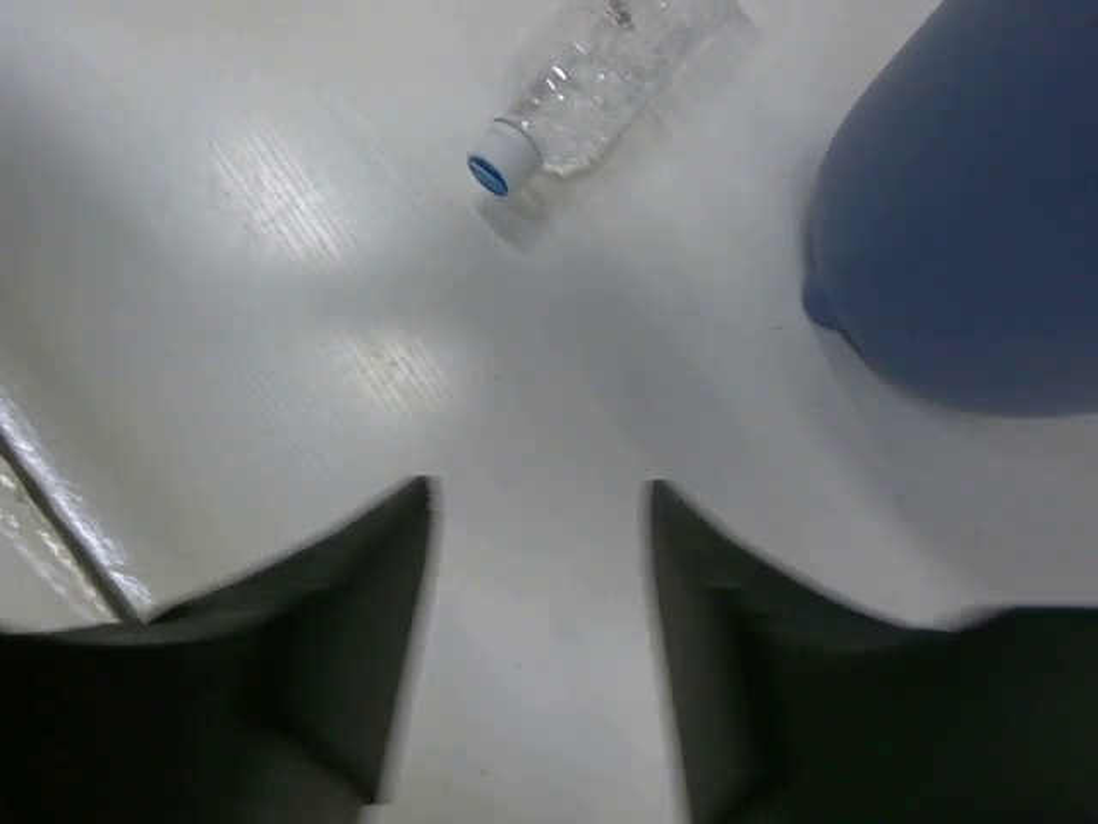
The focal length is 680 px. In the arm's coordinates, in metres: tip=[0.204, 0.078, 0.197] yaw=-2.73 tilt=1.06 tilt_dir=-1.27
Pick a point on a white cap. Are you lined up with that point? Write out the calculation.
White cap: pixel (505, 158)
Going straight down, the gripper lands at: (484, 511)
Offset right in the image ≈ 0.003 m
Offset up in the image ≈ 0.168 m
Image right, in the arm's axes = (cos(yaw), sin(yaw)) = (cos(-2.73), sin(-2.73)) = (-0.916, -0.400)
Image up, in the arm's axes = (-sin(yaw), cos(yaw)) = (0.400, -0.916)
Move = offset right × image right + offset up × image up = 0.003 × (-0.916, -0.400) + 0.168 × (0.400, -0.916) = (0.064, -0.155) m
New position = tip + move = (0.204, 0.078) + (0.064, -0.155) = (0.268, -0.077) m
Length of the move = √(0.064² + (-0.155)²) = 0.168 m
Lined up (within 0.02 m)? 0.168 ≥ 0.02, so no
